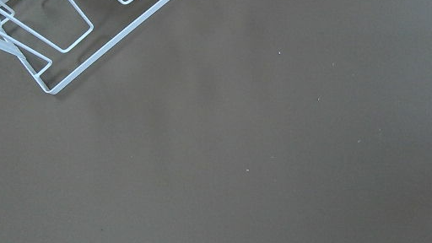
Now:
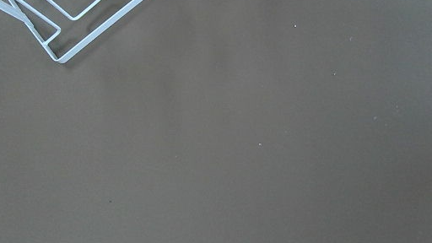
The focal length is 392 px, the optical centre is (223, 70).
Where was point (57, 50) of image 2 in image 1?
[49, 81]
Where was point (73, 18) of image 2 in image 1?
[64, 50]
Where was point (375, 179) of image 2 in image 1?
[361, 202]
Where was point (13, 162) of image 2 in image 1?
[7, 193]
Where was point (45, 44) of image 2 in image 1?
[36, 76]
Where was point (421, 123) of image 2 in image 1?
[404, 146]
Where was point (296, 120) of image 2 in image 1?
[283, 145]
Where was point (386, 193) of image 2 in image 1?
[373, 216]
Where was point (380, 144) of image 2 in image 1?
[365, 168]
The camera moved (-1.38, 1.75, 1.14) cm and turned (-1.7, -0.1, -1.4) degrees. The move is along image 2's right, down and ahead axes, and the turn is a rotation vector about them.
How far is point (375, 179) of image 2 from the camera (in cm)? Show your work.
In image 1: (361, 202)
Lens distortion: small
Without the rotation = (361, 202) rotated by (1.7, 0.1, 1.4) degrees = (357, 193)
Disparity in x = 357 − 375 = -18 px
Pixels from centre = 357 − 223 = 134 px
Depth = (focal length × move right − pixels from centre × move ahead) / disparity = (392 × (-1.38) − 134 × 1.14) / (-18) = (-540.96 − 152.76) / (-18) = -693.72 / (-18) = 38.5 cm
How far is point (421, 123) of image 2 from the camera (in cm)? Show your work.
In image 1: (404, 146)
Lens distortion: small
Without the rotation = (404, 146) rotated by (1.7, 0.1, 1.4) degrees = (402, 138)
Disparity in x = 402 − 421 = -19 px
Pixels from centre = 402 − 223 = 179 px
Depth = (focal length × move right − pixels from centre × move ahead) / disparity = (392 × (-1.38) − 179 × 1.14) / (-19) = (-540.96 − 204.06) / (-19) = -745.02 / (-19) = 39.2 cm
